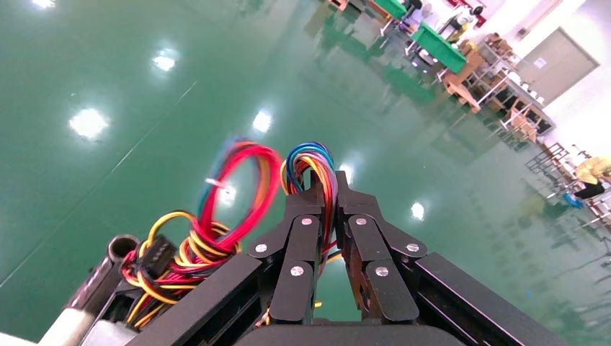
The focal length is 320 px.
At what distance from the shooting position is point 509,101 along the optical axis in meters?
5.725

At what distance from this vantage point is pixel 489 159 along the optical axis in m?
4.138

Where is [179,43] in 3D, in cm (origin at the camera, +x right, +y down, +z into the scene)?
(-88.6, -92.2, 216.6)

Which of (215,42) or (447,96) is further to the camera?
(447,96)

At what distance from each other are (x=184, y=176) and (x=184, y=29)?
4.327 ft

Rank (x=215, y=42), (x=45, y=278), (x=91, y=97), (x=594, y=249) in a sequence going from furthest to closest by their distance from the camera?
(x=594, y=249), (x=215, y=42), (x=91, y=97), (x=45, y=278)

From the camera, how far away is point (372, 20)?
493.2 centimetres

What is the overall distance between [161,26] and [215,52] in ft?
1.264

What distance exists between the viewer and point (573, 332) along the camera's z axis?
274.8 centimetres

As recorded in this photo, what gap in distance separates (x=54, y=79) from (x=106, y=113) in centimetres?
27.6

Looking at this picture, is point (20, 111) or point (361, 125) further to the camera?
point (361, 125)

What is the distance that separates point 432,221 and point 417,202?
0.635ft

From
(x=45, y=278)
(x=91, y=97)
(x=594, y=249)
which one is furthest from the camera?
(x=594, y=249)

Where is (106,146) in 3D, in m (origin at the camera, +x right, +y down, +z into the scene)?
(-0.929, -0.138, 1.439)

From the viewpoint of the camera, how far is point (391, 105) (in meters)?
3.472

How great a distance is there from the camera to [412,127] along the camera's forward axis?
135.09 inches

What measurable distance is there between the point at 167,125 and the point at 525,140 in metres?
6.167

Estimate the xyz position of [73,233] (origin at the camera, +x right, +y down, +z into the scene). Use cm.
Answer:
(-86.5, 21.0, 115.1)

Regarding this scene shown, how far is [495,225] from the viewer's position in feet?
10.312

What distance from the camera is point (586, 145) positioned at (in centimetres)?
536.2

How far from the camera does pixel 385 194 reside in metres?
2.450

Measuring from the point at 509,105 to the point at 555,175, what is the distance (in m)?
1.464
